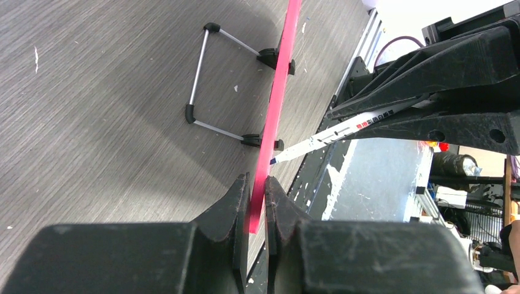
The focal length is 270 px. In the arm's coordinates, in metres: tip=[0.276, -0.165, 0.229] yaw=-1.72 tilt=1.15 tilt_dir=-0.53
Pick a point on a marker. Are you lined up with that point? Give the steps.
Marker: pixel (329, 136)
Where the gripper would land if it went straight down: (141, 182)
Gap right in the picture ≈ 0.057 m
Gap up in the picture ≈ 0.030 m
Picture right, in the arm's axes = (cos(yaw), sin(yaw)) = (cos(-1.72), sin(-1.72)) = (-0.149, -0.989)
Picture up, in the arm's axes = (-sin(yaw), cos(yaw)) = (0.989, -0.149)
Move = gap right × picture right + gap up × picture up = 0.057 × (-0.149, -0.989) + 0.030 × (0.989, -0.149) = (0.021, -0.061) m
Goal = tip + move = (0.276, -0.165) + (0.021, -0.061) = (0.297, -0.226) m
Distance to move = √(0.021² + (-0.061)²) = 0.065 m
Lined up (within 0.02 m)? 0.065 ≥ 0.02, so no
